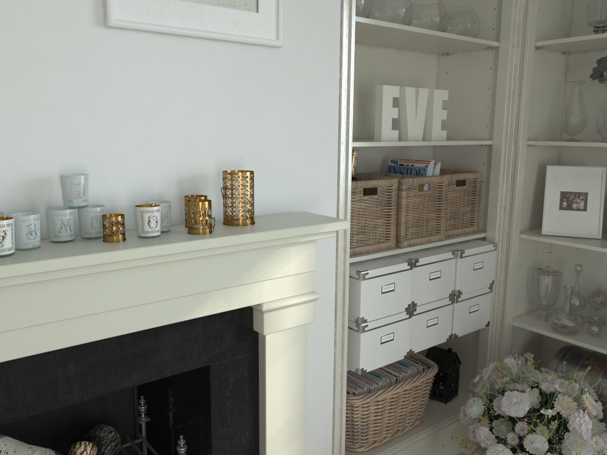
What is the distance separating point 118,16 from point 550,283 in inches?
81.1

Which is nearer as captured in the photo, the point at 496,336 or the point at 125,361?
the point at 125,361

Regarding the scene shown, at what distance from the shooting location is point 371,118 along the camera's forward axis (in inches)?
91.7

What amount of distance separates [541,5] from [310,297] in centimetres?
168

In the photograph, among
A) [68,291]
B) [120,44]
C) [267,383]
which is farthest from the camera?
[267,383]

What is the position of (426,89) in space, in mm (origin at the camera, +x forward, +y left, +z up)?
(2160, -492, 553)

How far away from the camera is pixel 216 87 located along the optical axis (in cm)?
144

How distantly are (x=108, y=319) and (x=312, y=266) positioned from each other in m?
0.57

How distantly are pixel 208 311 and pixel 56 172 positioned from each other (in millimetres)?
481

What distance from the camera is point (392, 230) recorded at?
2.07 m

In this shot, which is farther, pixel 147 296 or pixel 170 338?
pixel 170 338

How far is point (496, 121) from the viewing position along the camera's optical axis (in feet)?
7.59

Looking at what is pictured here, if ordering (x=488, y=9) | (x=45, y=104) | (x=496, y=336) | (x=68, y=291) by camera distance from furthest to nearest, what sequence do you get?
(x=496, y=336) → (x=488, y=9) → (x=45, y=104) → (x=68, y=291)

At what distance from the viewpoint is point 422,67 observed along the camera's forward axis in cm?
249

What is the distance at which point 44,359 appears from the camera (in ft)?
3.79

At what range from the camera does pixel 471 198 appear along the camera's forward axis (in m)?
2.38

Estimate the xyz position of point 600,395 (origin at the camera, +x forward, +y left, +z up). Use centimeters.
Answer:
(217, -119, -68)

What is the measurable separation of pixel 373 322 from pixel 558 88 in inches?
56.5

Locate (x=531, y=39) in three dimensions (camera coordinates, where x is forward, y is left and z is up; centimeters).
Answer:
(223, -94, 78)

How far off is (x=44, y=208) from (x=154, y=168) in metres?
0.28

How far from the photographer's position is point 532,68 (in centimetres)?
226

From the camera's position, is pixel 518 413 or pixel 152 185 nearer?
pixel 152 185

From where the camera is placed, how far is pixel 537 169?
2.45 m
